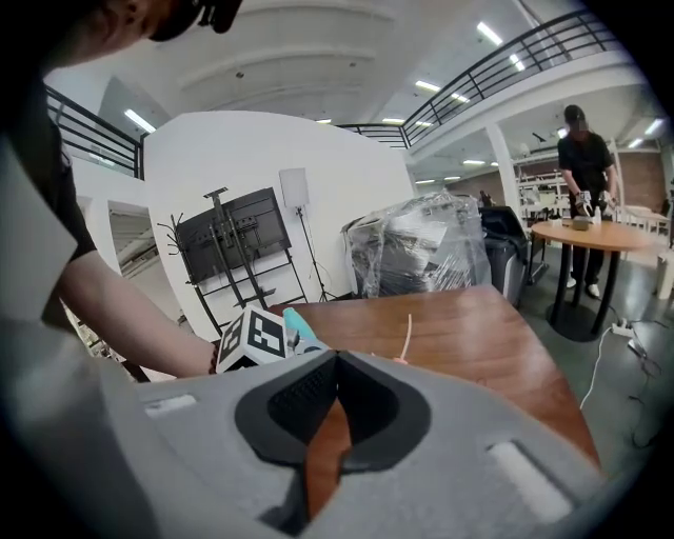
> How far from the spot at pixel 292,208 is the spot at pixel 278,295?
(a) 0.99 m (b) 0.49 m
a
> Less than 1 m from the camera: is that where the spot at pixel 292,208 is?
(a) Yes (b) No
b
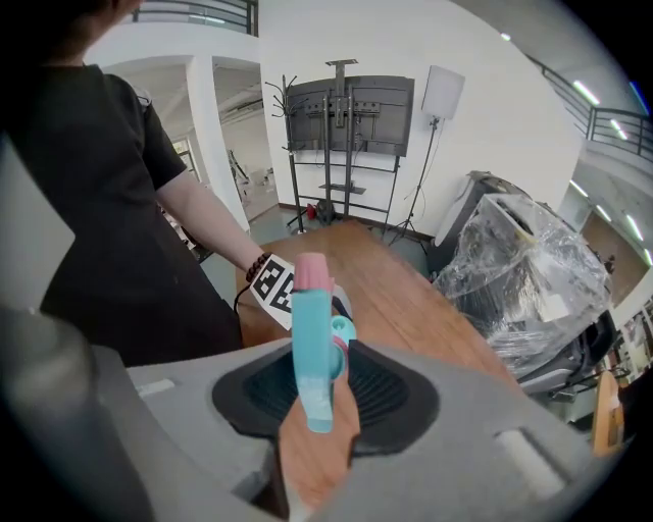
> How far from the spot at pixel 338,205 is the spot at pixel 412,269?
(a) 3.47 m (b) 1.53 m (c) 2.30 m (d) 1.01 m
b
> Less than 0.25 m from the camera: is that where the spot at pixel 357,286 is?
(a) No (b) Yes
a
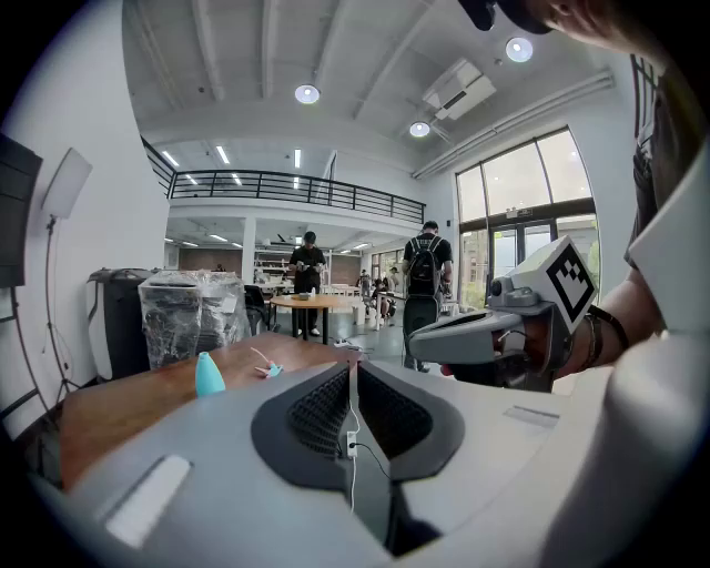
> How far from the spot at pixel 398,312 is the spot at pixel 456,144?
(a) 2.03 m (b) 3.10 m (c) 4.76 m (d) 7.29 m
c
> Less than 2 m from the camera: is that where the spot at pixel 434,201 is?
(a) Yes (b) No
b
